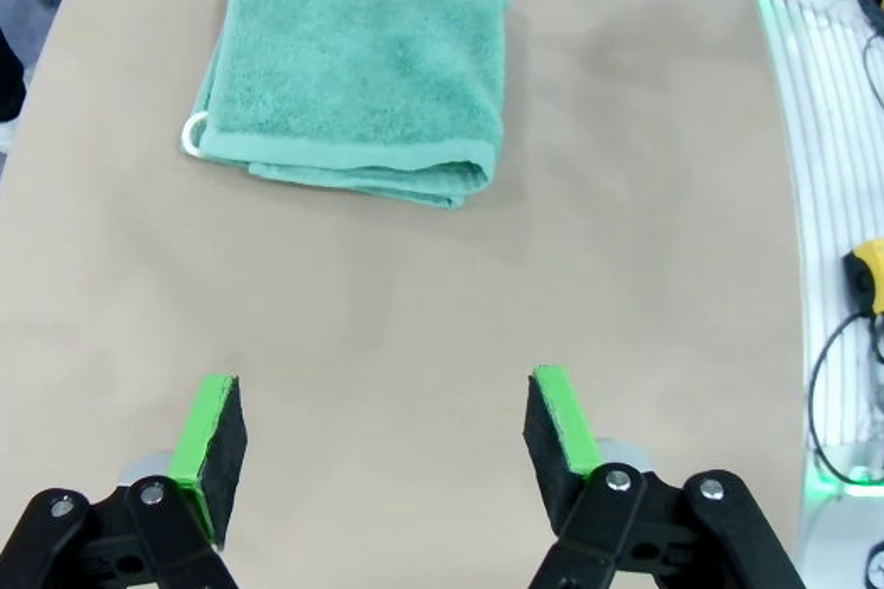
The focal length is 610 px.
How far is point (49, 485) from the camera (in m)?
0.315
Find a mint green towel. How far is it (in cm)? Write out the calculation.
Position in the image: (357, 73)
Opposite edges: (214, 50), (502, 97)
Size in the image = √((502 - 214)² + (97 - 50)²) = 292 px
Physical size ≈ 19.5 cm
Distance = focal length · physical size / size in the image = 610 · 19.5 / 292 = 40.7 cm
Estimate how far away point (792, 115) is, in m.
0.615
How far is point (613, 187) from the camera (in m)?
0.406
